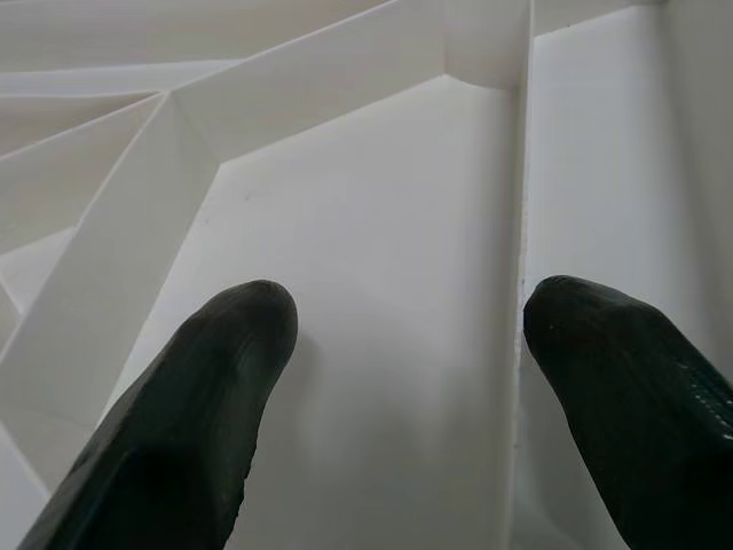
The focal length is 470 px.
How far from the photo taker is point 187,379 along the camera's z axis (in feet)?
0.208

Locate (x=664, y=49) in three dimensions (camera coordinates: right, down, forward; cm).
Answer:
(10.2, -7.5, 16.3)

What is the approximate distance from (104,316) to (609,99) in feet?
0.596

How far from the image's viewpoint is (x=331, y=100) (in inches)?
7.58

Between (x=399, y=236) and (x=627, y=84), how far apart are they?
3.71 inches

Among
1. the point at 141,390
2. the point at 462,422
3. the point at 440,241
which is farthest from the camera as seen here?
the point at 440,241

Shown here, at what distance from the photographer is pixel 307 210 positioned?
17.3cm

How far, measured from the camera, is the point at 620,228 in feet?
0.418

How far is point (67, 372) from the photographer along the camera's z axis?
0.442 ft

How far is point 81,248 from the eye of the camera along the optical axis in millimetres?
151

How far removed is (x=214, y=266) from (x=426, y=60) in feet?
0.382

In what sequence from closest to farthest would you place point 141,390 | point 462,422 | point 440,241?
1. point 141,390
2. point 462,422
3. point 440,241

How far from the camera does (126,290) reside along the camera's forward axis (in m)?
0.160

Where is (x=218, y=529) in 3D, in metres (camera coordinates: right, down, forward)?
(-0.021, 0.036, 0.064)

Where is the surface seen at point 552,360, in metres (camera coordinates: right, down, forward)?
(0.034, 0.017, 0.088)

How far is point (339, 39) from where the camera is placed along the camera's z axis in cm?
18.3

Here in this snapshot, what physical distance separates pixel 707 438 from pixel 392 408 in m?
0.070

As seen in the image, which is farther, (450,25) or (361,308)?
(450,25)

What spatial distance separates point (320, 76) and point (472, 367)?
13.1 cm

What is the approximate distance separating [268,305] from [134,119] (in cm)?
13.7

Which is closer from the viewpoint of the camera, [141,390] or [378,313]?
[141,390]

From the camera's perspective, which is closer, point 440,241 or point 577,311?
point 577,311

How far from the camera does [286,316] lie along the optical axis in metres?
0.097
